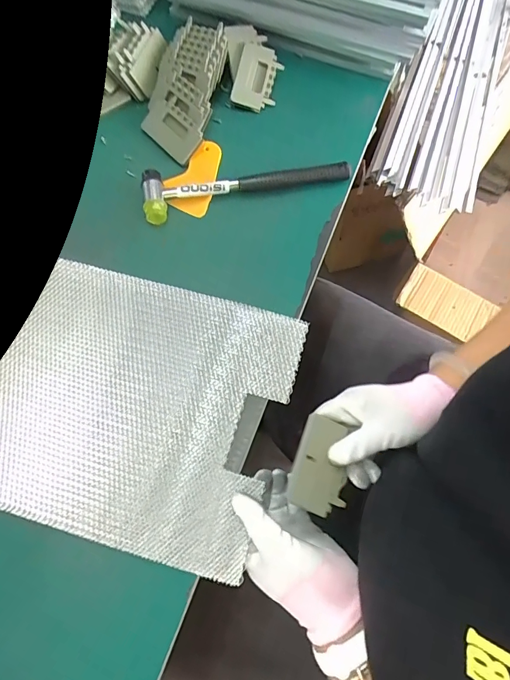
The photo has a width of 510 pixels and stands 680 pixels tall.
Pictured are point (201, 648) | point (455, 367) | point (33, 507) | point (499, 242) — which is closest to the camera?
point (33, 507)

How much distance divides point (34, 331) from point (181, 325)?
151 mm

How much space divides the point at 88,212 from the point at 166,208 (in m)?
0.113

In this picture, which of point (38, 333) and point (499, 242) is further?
point (499, 242)

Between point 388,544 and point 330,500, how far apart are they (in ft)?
0.333

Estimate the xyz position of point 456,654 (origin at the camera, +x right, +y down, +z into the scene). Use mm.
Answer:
(101, 157, 206)

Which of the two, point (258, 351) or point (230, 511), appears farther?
point (258, 351)

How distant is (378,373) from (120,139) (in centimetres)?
45.7

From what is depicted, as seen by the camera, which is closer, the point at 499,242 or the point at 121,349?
the point at 121,349

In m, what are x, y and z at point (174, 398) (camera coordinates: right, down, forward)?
(-0.078, 0.057, 0.401)

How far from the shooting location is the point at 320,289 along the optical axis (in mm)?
641

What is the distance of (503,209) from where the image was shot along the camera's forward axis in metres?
1.090

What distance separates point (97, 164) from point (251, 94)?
214 millimetres

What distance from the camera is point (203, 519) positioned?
370 millimetres

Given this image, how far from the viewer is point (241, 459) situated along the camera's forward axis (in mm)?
386

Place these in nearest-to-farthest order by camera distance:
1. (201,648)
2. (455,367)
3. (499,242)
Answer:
(455,367)
(201,648)
(499,242)

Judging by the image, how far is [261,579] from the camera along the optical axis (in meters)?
0.355

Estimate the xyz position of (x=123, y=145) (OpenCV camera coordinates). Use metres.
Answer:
(-0.164, -0.243, 0.513)

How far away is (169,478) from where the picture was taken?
0.379 metres

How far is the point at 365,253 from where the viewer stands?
1.197 metres

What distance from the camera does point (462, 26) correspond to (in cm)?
105.2

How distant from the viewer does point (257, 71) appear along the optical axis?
0.532 metres

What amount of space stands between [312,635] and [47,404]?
310mm
